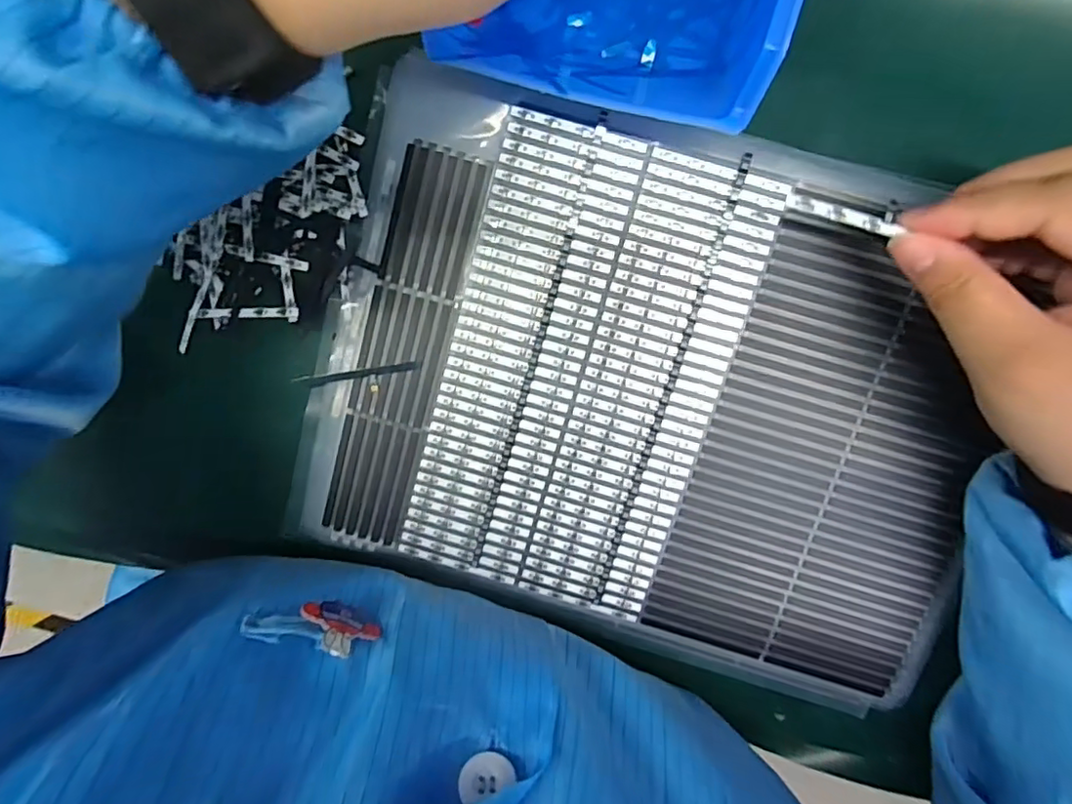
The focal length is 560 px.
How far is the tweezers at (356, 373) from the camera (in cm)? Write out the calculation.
Edges: (294, 384), (420, 365)
Actual size parallel to the image plane ≈ 6.0 cm
Size in the image = √((420 − 294)² + (384 − 365)²) = 127 px
Depth = focal length × actual size ÷ size in the image = 560 × 6.0 ÷ 127 = 26.5 cm
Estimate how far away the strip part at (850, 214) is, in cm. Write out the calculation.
Edges: (788, 200), (902, 230)
Actual size parallel to the image plane ≈ 4.2 cm
Size in the image = √((902 − 788)² + (230 − 200)²) = 118 px
Depth = focal length × actual size ÷ size in the image = 560 × 4.2 ÷ 118 = 19.9 cm
